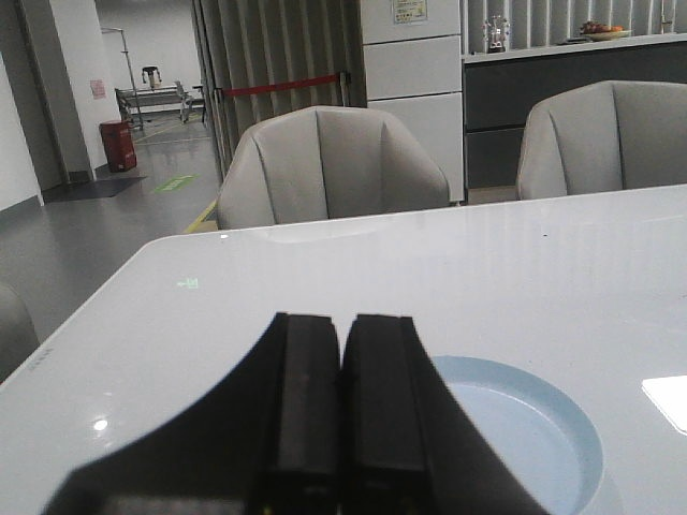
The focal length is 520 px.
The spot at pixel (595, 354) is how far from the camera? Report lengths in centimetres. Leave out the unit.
46.1
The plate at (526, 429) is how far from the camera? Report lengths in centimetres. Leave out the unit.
38.1
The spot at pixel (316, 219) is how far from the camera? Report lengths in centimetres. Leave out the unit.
121.1
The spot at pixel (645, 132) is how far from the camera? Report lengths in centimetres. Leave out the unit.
108.4
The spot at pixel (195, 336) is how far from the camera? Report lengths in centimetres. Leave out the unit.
56.2
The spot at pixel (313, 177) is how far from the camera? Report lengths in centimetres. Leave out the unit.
121.1
